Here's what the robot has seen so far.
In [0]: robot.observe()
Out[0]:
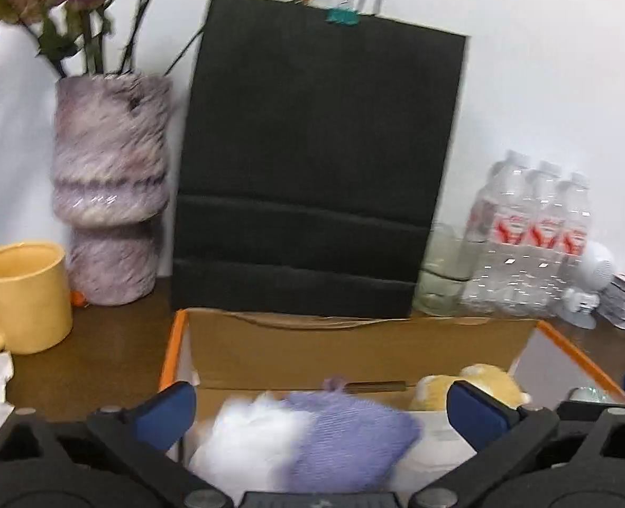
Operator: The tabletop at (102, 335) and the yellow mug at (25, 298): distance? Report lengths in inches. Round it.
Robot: 4 inches
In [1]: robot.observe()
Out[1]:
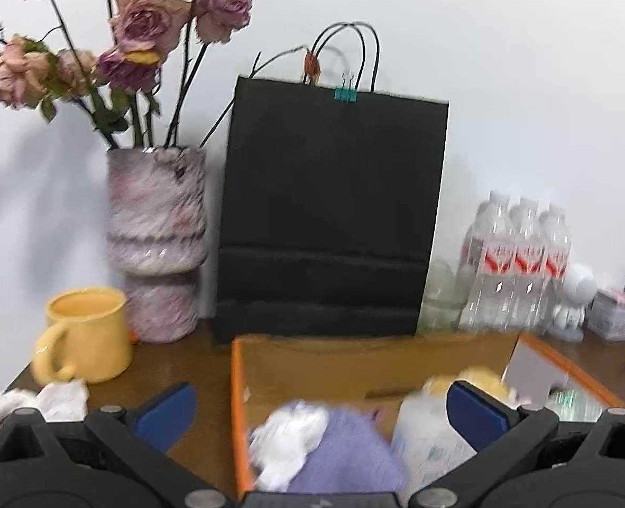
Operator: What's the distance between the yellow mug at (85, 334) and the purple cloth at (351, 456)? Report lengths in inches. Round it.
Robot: 11 inches
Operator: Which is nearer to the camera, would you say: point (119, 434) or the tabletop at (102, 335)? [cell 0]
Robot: point (119, 434)
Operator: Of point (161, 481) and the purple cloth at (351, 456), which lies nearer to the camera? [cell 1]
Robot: point (161, 481)
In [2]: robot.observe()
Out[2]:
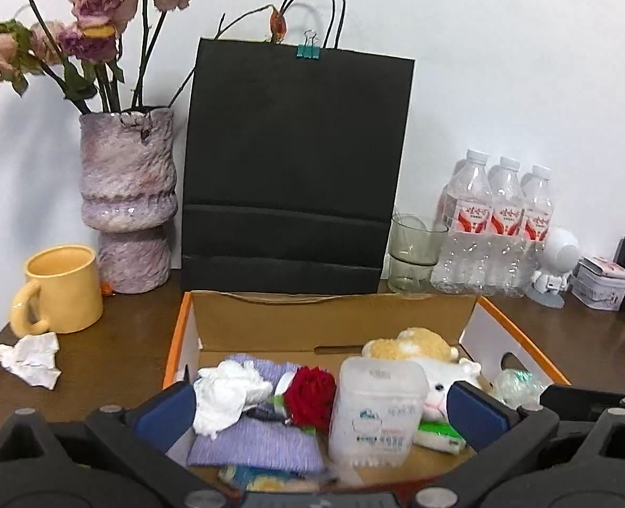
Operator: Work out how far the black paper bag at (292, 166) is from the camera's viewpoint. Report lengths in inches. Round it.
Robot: 18 inches
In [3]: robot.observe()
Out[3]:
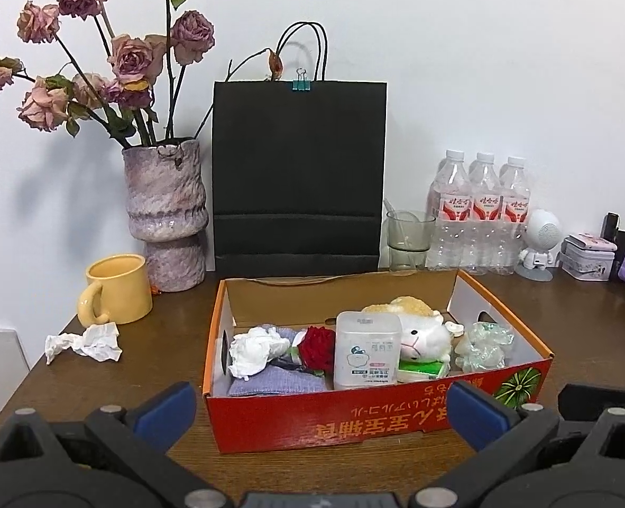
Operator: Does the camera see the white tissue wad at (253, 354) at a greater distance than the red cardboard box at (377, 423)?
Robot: yes
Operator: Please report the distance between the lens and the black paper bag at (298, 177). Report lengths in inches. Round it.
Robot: 23 inches
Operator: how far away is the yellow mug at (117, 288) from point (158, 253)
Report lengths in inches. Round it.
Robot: 4 inches
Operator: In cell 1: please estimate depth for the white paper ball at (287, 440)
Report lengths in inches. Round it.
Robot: 10 inches
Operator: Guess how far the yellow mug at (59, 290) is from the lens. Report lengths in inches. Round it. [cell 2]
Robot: 15 inches
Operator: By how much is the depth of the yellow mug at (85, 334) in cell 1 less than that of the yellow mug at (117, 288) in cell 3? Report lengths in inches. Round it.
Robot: 6 inches
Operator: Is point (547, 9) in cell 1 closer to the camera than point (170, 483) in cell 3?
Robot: no
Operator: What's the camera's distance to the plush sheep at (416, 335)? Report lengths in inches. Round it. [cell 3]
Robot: 15 inches
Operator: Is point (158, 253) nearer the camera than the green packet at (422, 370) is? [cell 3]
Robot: no
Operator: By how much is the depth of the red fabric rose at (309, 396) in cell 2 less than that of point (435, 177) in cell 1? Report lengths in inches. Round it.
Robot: 6 inches
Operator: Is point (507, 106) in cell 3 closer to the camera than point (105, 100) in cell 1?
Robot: no
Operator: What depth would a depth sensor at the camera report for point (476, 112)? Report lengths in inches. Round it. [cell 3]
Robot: 26 inches
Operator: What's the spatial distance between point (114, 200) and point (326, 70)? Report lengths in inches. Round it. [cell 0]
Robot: 9 inches
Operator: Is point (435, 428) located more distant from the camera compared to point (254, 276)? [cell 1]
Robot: no
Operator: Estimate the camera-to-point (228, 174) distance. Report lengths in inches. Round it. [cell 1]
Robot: 17 inches
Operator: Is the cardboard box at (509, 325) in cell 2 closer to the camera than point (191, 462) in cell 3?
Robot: no
